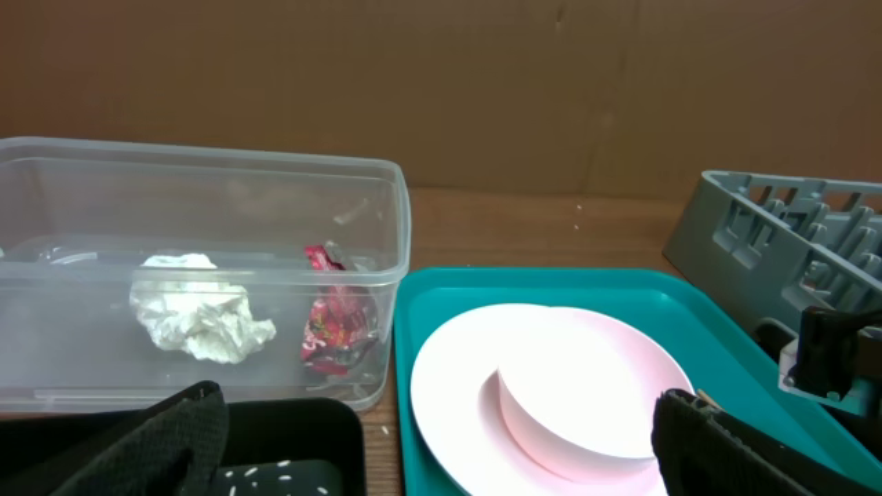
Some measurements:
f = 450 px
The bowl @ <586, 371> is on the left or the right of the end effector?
right
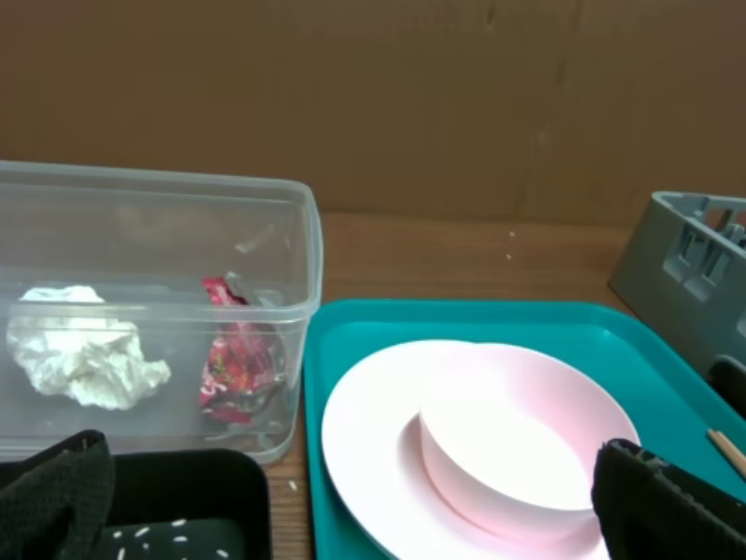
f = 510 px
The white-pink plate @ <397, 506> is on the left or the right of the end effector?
right
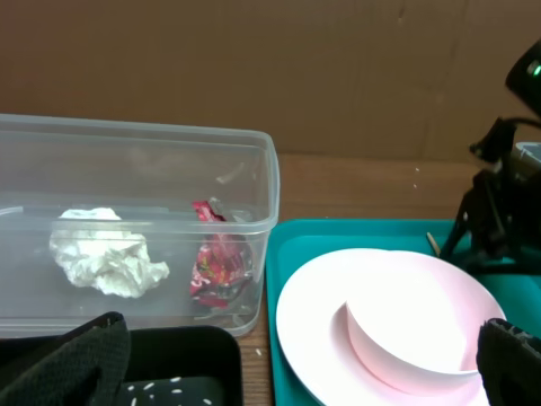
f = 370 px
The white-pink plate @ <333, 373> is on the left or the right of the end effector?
right
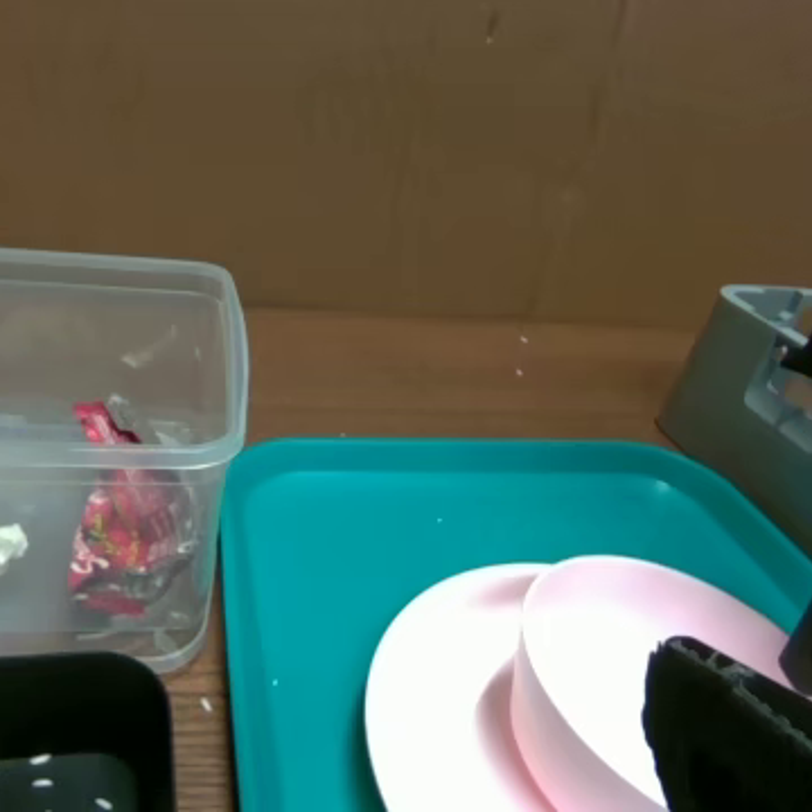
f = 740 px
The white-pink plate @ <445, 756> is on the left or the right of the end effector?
right
